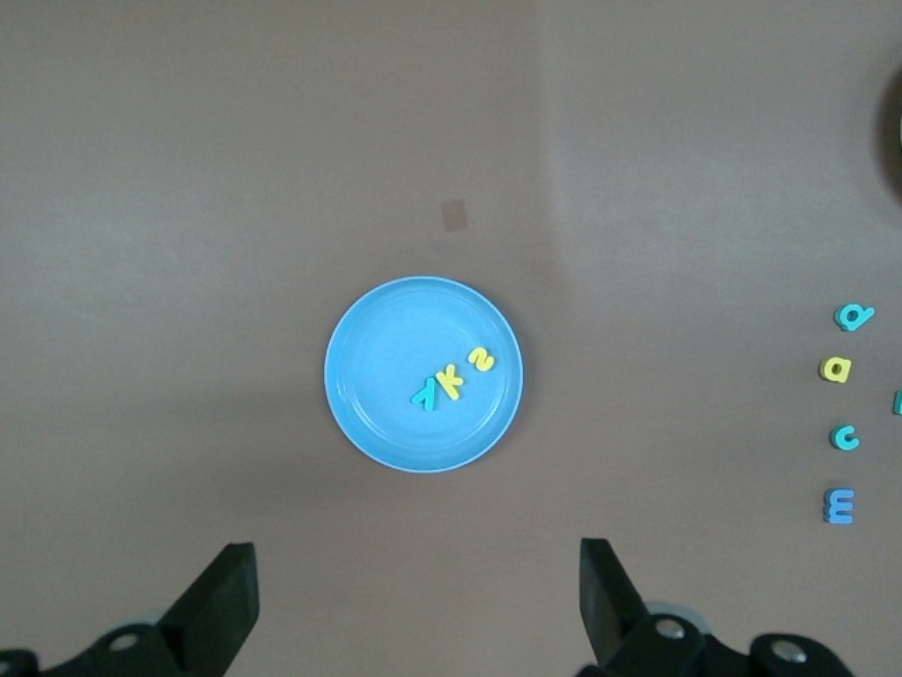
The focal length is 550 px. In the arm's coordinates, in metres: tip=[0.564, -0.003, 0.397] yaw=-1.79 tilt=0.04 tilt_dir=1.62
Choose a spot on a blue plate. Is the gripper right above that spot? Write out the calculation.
Blue plate: at (381, 367)
Going straight down, the gripper lands at: (461, 367)
Error right in the image ≈ -0.082 m
Error up in the image ≈ 0.000 m
Image right, in the arm's axes = (cos(yaw), sin(yaw)) = (cos(-1.79), sin(-1.79)) = (-0.217, -0.976)
Image up, in the arm's axes = (-sin(yaw), cos(yaw)) = (0.976, -0.217)
Move = error right × image right + error up × image up = -0.082 × (-0.217, -0.976) + 0.000 × (0.976, -0.217) = (0.018, 0.080) m
New position = tip + move = (0.564, -0.003) + (0.018, 0.080) = (0.582, 0.077) m
Distance to move = √(0.018² + 0.080²) = 0.082 m
Lined up (within 0.02 m)? 0.082 ≥ 0.02, so no
